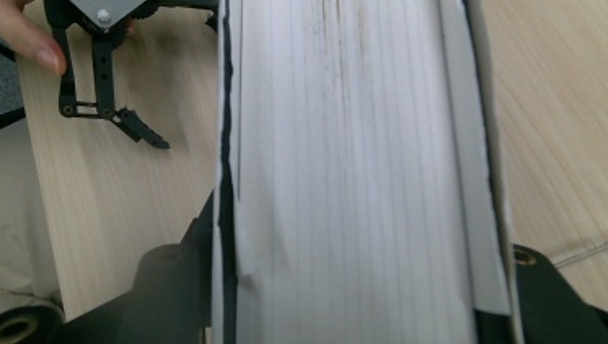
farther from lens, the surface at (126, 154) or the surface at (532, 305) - the surface at (126, 154)
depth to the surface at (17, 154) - 34.3 centimetres
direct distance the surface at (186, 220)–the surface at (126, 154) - 7.4 centimetres
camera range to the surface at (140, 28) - 30.2 centimetres
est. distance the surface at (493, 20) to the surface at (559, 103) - 8.7 centimetres
